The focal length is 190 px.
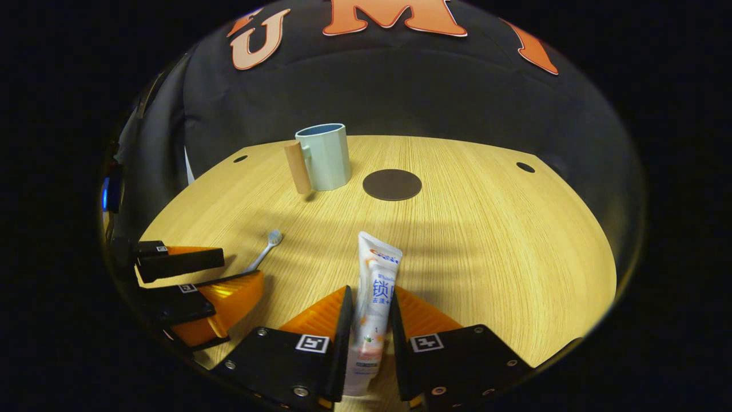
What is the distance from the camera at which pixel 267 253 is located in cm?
18.0

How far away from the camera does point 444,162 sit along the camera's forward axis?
0.315m

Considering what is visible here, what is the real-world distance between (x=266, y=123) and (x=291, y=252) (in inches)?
22.24

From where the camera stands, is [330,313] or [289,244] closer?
[330,313]

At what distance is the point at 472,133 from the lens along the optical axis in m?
0.381

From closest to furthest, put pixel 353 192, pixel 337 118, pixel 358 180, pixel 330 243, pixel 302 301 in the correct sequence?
pixel 302 301 → pixel 330 243 → pixel 353 192 → pixel 358 180 → pixel 337 118

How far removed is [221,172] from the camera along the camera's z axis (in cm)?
40.7

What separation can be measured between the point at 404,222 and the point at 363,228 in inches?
1.78

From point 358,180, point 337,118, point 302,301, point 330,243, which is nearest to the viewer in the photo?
point 302,301

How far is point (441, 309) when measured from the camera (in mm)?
121

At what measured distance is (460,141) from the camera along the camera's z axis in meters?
0.410

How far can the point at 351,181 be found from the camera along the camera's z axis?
27.9 cm

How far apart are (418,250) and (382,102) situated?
41.1 cm

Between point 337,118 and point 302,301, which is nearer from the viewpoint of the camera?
point 302,301

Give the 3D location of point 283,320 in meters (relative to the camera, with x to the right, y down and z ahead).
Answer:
(-0.073, 0.106, 0.121)

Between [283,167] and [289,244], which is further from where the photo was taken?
[283,167]

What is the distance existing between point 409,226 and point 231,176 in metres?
0.447

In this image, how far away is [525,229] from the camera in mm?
172

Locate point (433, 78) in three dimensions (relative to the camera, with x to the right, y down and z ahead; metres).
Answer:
(0.149, -0.349, 0.294)

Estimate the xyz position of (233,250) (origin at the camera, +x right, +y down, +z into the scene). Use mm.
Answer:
(-173, 55, 184)

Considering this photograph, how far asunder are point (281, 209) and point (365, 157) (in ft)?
0.652

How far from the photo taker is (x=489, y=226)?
18.5cm

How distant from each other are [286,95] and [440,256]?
587 millimetres
